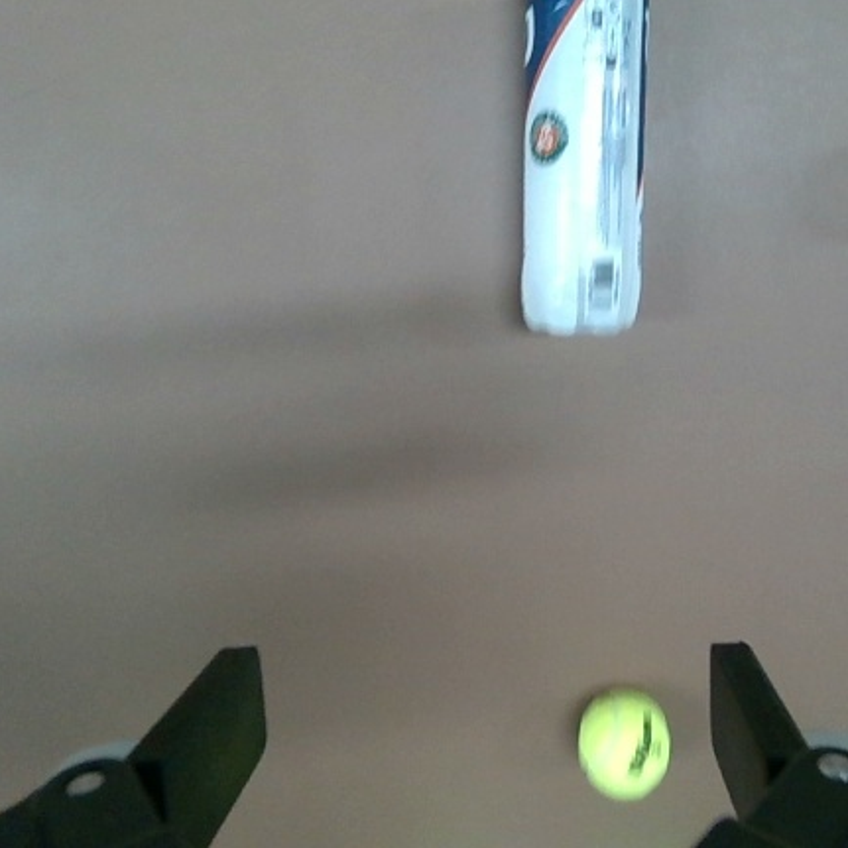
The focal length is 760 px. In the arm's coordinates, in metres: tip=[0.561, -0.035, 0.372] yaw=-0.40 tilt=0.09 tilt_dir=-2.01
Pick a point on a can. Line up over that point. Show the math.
Can: pixel (587, 2)
Where the gripper would land: (518, 354)
Gap right in the picture ~ 0.042 m
Gap up in the picture ~ 0.210 m
Picture right, in the arm's axes = (cos(yaw), sin(yaw)) = (cos(-0.40), sin(-0.40)) = (0.921, -0.389)
Picture up, in the arm's axes = (-sin(yaw), cos(yaw)) = (0.389, 0.921)
Move = gap right * picture right + gap up * picture up = 0.042 * (0.921, -0.389) + 0.210 * (0.389, 0.921) = (0.120, 0.177) m
Goal = tip + move = (0.561, -0.035) + (0.120, 0.177) = (0.681, 0.142) m
Distance to move = sqrt(0.120**2 + 0.177**2) = 0.214 m
Lined up before the move (within 0.02 m)? 0.214 >= 0.02, so no
